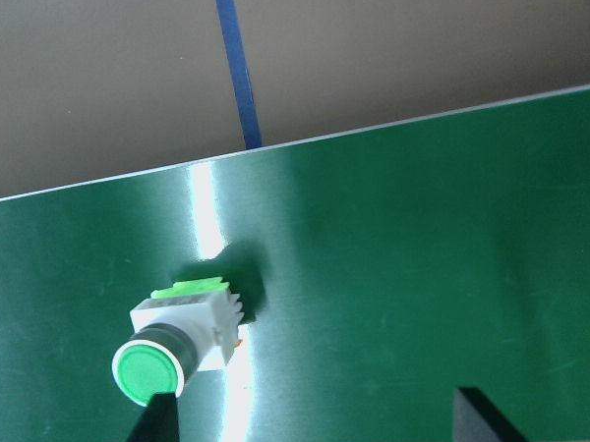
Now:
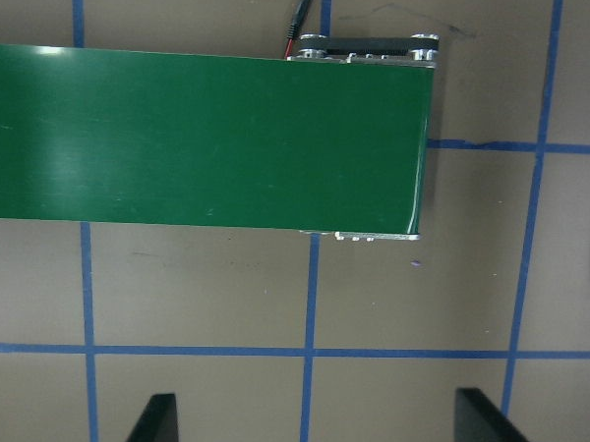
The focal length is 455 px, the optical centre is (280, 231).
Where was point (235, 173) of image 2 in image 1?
out of view
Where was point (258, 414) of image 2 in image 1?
out of view
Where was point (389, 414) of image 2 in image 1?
out of view
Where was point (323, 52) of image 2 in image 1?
out of view
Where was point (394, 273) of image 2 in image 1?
out of view
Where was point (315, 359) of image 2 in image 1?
out of view
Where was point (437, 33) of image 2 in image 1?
out of view
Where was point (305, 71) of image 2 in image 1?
out of view
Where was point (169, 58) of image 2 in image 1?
[459, 121]
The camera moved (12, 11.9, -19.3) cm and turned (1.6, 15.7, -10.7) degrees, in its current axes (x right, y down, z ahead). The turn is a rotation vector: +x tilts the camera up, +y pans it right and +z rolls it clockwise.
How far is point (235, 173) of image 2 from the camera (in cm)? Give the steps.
Match in image 1: out of view, so can't triangulate
Depth by eye ≈ 40.7 cm
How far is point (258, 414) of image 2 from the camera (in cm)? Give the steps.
Match in image 1: out of view, so can't triangulate
Depth by eye ≈ 53.0 cm
